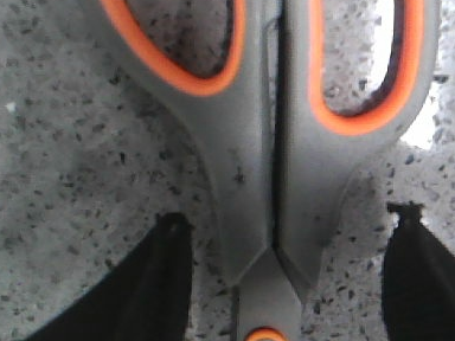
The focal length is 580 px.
How far does the TCP still need to travel forward to reach the level of the scissors @ column 242, row 133?
[A] 7.1 cm [B] 2.0 cm [C] 3.8 cm [D] 13.6 cm
[B]

Alignment to the scissors @ column 242, row 133, two components please: lateral and vertical.
Left: 1.0 cm, then up: 1.8 cm.

